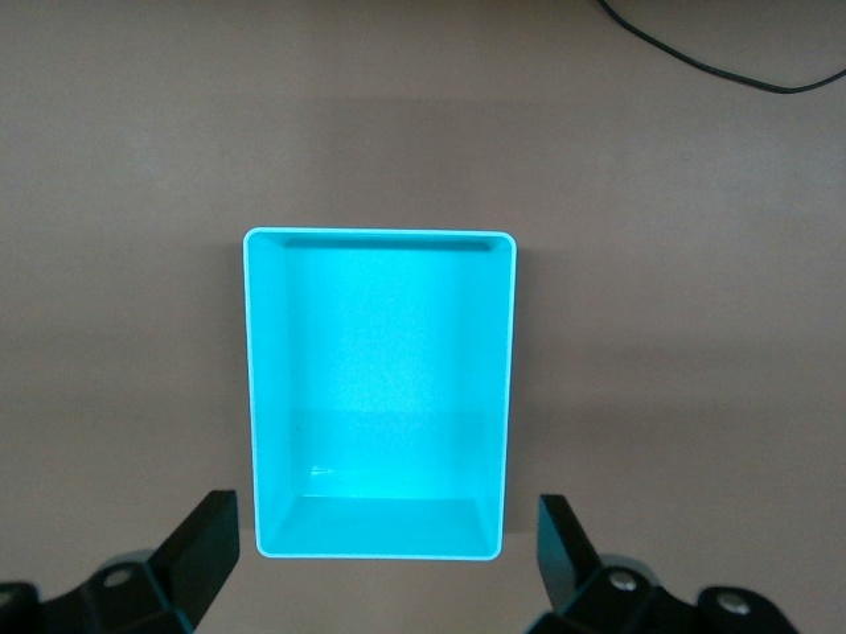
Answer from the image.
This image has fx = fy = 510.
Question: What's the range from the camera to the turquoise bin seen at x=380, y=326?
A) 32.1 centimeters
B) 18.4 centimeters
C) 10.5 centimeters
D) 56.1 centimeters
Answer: D)

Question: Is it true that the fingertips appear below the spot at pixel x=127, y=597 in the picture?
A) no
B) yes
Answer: A)

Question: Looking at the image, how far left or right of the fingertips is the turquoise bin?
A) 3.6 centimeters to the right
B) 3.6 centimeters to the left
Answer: B)

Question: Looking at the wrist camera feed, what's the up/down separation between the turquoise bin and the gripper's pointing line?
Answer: 0.5 centimeters up.

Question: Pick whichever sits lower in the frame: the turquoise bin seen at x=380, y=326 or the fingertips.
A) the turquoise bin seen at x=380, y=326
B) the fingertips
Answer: B)

